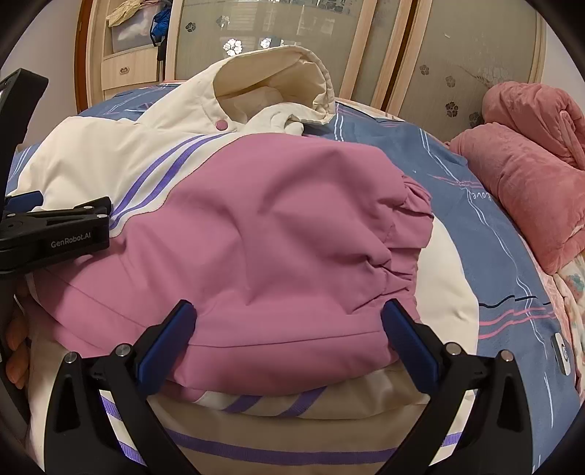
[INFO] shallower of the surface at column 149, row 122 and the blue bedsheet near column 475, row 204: surface at column 149, row 122
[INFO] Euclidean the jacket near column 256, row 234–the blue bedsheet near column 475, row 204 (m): 0.493
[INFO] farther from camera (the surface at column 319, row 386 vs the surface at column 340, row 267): surface at column 340, row 267
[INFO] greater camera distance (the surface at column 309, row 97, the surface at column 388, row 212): surface at column 309, row 97
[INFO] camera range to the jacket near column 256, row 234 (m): 0.117
